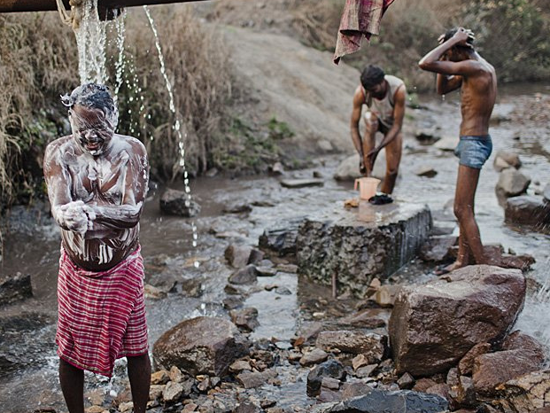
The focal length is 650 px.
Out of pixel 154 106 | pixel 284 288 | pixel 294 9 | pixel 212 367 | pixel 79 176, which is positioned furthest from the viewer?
pixel 294 9

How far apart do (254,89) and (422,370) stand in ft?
31.5

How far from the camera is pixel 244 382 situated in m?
4.25

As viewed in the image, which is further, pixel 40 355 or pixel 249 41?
pixel 249 41

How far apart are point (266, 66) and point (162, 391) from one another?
37.4 feet

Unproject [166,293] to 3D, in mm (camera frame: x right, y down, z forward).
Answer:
(-996, 796, 5895)

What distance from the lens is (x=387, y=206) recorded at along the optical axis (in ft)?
22.4

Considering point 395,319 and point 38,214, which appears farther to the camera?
point 38,214

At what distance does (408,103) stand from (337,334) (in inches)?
519

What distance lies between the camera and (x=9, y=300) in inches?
217

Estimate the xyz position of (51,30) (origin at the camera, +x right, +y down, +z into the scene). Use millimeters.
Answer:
(-2904, -2287, 8301)

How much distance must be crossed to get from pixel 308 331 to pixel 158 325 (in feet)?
4.08

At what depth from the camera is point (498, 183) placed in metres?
9.33

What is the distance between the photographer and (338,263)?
608 cm

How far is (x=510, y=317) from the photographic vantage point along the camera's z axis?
14.6ft

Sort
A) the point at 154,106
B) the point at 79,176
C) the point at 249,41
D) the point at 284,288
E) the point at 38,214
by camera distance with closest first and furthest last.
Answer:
the point at 79,176 < the point at 284,288 < the point at 38,214 < the point at 154,106 < the point at 249,41

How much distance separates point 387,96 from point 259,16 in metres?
12.1

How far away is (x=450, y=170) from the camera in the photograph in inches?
445

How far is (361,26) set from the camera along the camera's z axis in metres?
3.19

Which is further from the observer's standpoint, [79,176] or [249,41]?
[249,41]

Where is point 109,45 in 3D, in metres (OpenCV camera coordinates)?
(-2.32, -2.25, 8.97)

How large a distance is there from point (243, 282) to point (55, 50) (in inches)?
172

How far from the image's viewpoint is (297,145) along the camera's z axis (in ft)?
40.5
